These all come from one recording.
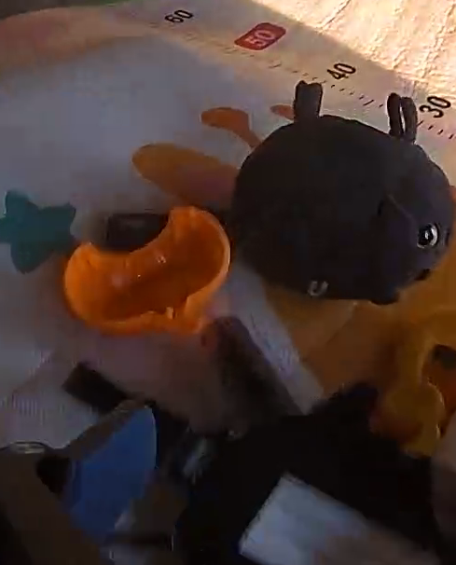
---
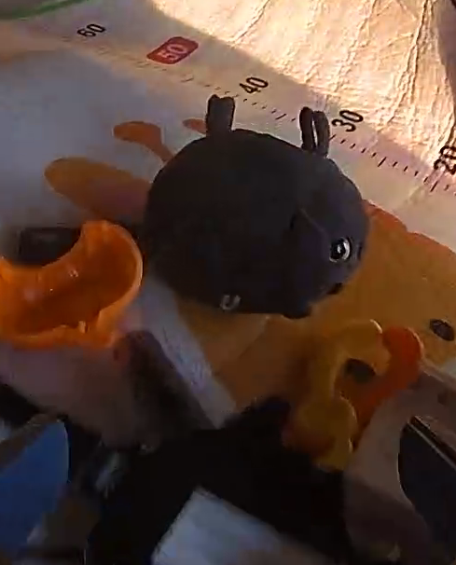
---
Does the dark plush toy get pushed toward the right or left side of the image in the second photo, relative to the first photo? left
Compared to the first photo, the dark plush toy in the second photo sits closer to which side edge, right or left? left
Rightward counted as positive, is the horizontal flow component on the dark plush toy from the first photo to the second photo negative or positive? negative
